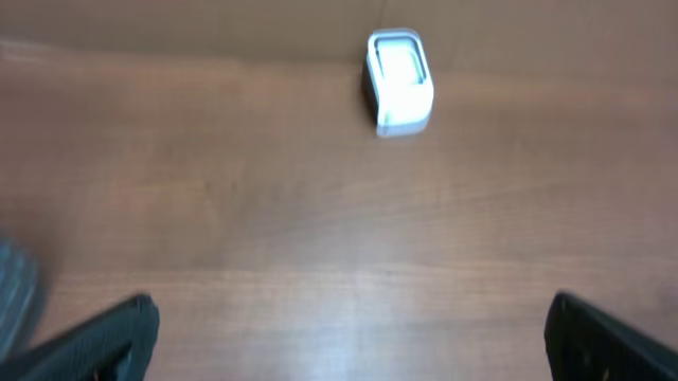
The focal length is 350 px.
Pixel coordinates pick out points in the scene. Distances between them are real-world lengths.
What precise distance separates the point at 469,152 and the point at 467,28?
0.219 metres

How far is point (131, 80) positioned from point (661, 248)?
2.780ft

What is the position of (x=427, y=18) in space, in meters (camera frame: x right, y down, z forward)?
(0.142, -0.286, 0.564)

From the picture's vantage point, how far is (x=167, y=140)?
0.493 m

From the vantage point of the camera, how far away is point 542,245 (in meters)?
0.479

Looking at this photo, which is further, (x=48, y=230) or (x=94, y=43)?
(x=94, y=43)

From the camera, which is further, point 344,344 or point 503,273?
point 503,273

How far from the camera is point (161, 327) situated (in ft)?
1.207

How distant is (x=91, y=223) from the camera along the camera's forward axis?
41.7 cm

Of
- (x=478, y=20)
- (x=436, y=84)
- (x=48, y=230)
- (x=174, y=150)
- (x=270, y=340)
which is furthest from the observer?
(x=436, y=84)

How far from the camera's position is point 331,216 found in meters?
0.461

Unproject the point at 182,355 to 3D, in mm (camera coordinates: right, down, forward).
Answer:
(-166, 171, 357)

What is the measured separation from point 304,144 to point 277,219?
13.1 centimetres

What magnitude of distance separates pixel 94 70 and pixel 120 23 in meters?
0.088

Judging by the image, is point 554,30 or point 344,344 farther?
point 554,30

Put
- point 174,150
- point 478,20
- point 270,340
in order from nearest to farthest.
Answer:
point 270,340 → point 174,150 → point 478,20

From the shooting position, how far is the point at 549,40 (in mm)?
610

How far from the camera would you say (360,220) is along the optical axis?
46.3 centimetres

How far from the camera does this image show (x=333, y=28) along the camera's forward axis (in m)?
0.574

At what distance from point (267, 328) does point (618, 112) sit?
0.735 m

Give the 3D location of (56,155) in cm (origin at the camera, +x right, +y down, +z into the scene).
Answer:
(-38.4, -5.0, 45.9)

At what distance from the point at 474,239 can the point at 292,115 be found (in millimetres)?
327

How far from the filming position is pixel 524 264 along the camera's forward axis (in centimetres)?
46.0
